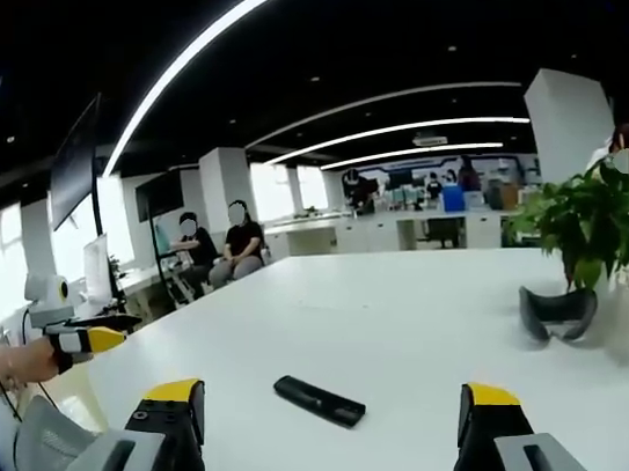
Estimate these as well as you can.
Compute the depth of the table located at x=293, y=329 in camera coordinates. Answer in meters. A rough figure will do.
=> ~0.53 m
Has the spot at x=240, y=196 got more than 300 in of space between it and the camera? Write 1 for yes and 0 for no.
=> 0
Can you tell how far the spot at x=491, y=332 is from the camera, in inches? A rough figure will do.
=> ~13 in
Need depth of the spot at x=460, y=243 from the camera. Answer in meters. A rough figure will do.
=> ~2.66 m
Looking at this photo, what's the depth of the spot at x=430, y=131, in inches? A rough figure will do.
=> ~182 in
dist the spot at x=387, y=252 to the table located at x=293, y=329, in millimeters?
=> ~692 mm
